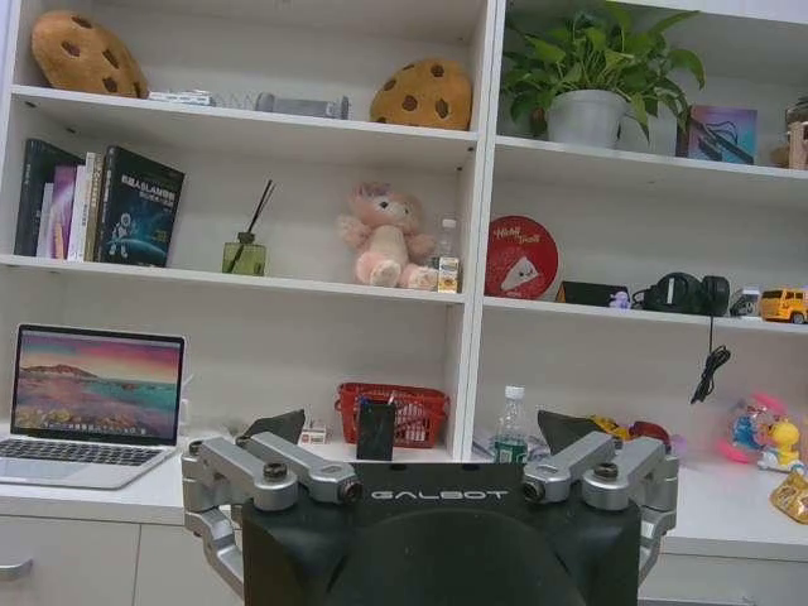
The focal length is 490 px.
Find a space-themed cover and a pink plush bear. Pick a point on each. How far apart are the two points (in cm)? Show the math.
Space-themed cover: at (142, 188), depth ≈ 109.1 cm
Pink plush bear: at (383, 226), depth ≈ 111.9 cm
Gap across the image ≈ 54.2 cm
Depth gap = 111.9 - 109.1 = 2.8 cm
Distance = √(gap across the image² + depth gap²) = √(54.2² + 2.8²) = 54.3 cm
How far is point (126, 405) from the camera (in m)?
0.873
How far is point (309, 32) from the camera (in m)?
1.221
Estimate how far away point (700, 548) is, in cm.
71.5
